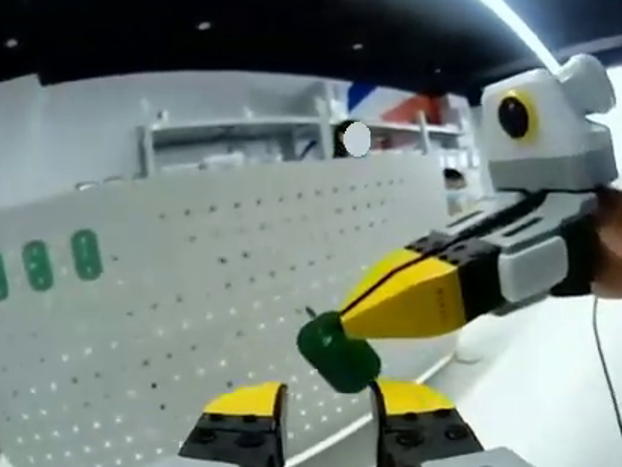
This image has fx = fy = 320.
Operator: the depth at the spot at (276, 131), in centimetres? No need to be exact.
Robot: 283
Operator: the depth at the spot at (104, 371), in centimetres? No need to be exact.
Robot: 23
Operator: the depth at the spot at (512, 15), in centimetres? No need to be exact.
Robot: 201
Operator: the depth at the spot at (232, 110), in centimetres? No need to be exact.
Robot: 285
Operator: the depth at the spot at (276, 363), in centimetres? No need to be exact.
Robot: 33
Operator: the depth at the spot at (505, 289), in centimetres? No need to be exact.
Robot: 11
